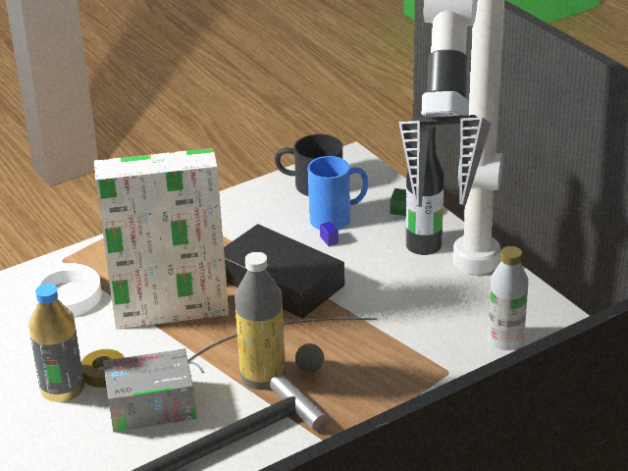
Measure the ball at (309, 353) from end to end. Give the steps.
True size ≈ 4.2 cm
Opposite edges: (309, 343), (309, 372)
Size in pixels = 372 - 343 = 29 px
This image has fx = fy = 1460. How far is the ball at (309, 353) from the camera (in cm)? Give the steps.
Depth = focal length * true size / size in pixels = 1460 * 4.2 / 29 = 211.4 cm
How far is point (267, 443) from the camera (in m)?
2.032
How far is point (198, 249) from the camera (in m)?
2.193
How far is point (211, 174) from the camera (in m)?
2.121
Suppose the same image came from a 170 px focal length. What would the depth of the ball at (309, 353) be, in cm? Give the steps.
Depth = focal length * true size / size in pixels = 170 * 4.2 / 29 = 24.6 cm
